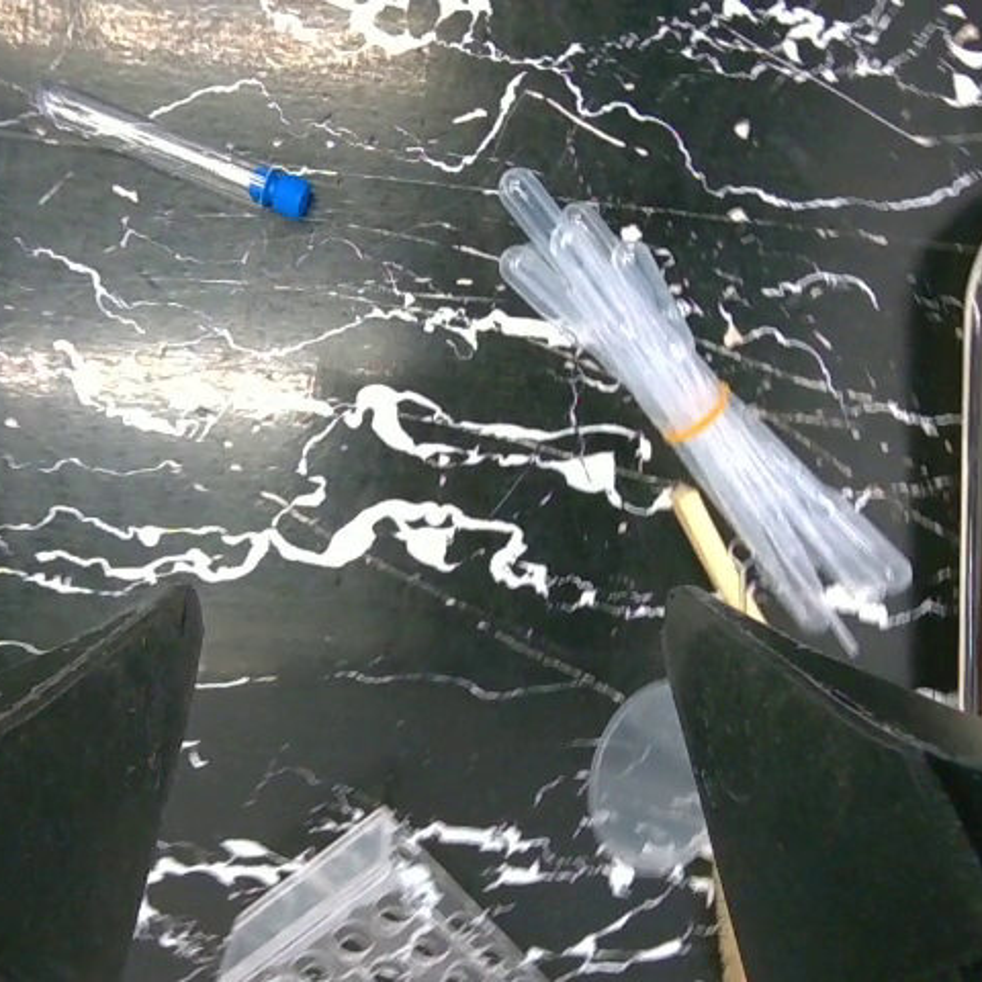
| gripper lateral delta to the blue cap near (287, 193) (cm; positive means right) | -4.4 |
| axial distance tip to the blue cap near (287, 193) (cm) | 15.2 |
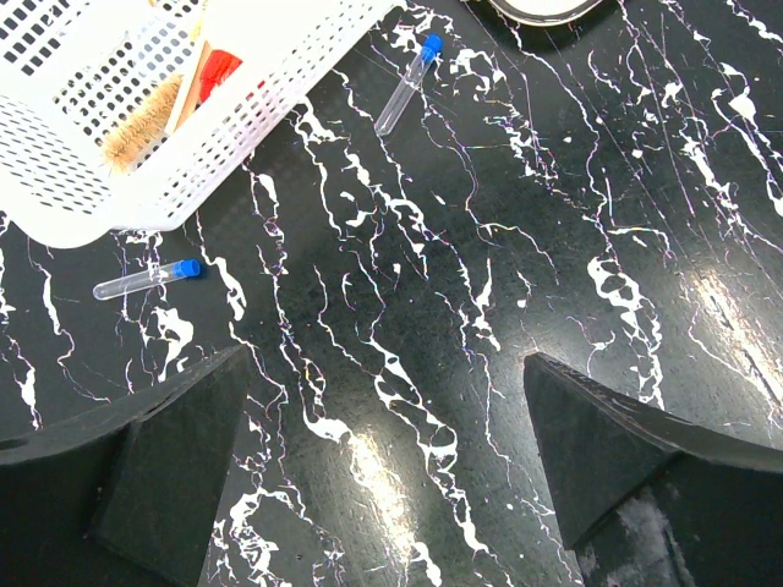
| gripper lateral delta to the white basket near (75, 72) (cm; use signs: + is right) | -27.2 |
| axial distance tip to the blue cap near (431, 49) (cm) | 29.7 |
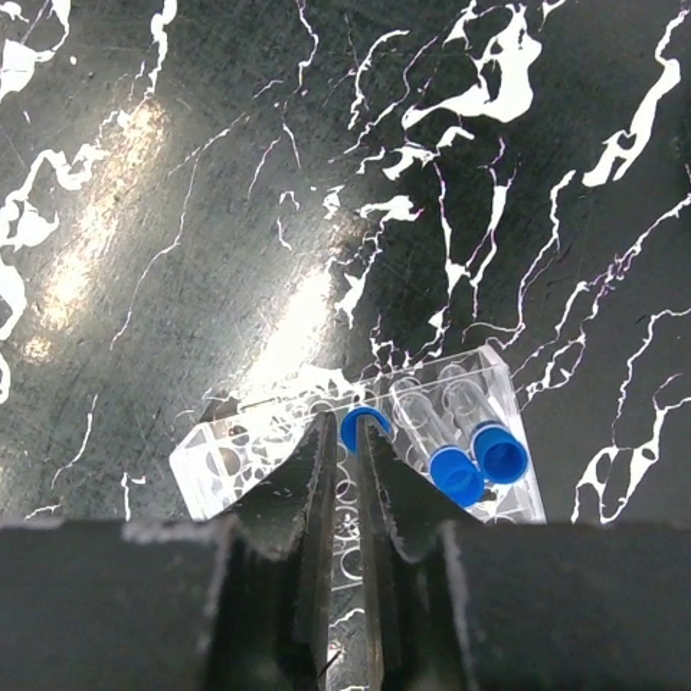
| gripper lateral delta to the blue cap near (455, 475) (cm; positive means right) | +3.1 |
